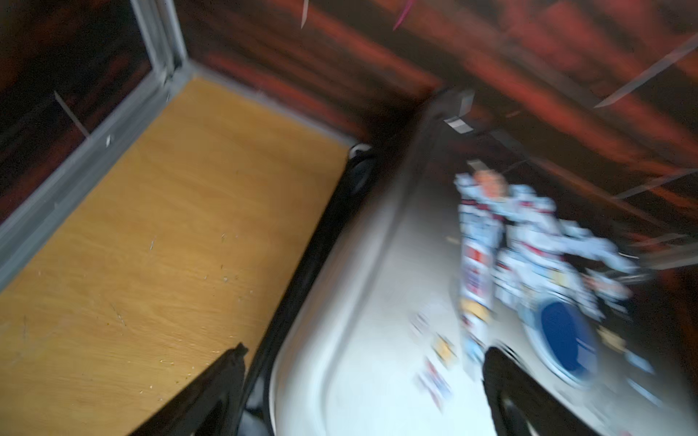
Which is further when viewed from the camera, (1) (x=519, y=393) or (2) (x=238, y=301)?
(2) (x=238, y=301)

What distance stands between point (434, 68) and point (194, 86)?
0.407m

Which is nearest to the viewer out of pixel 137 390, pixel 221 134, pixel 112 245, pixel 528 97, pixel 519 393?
pixel 519 393

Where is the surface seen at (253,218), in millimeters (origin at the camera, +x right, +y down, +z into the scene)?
(-154, 2, 384)

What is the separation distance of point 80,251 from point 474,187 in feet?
1.508

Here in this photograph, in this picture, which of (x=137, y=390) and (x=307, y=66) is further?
(x=307, y=66)

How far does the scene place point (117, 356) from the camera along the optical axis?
0.275 metres

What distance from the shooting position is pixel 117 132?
365 mm

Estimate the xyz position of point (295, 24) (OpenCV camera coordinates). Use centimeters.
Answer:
(-8.1, -26.3, 35.4)

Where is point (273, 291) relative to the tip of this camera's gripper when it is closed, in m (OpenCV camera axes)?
(-0.113, 0.051, 0.262)

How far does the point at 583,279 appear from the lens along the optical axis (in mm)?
226

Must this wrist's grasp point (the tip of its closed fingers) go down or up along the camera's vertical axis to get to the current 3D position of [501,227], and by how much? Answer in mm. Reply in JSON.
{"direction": "up", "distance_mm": 42}

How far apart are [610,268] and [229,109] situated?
567 millimetres

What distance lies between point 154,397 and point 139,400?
14mm

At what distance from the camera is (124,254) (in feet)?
1.020

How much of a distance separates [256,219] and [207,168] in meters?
0.111

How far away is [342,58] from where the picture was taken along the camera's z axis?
0.375m

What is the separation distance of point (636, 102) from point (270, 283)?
56.4cm

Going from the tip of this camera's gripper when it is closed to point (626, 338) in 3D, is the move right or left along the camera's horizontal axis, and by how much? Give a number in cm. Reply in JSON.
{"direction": "right", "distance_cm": 24.4}

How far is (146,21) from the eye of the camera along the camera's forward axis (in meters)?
0.366

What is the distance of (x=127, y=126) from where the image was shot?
1.223 feet

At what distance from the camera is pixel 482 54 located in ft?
1.066

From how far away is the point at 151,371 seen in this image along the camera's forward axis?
11.05 inches

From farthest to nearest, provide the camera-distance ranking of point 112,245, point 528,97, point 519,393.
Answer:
point 528,97, point 112,245, point 519,393

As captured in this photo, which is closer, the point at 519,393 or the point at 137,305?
the point at 519,393

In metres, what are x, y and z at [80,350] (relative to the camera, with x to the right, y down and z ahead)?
(-0.297, 0.137, 0.267)

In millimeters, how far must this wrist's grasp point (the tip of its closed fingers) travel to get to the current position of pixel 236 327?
290
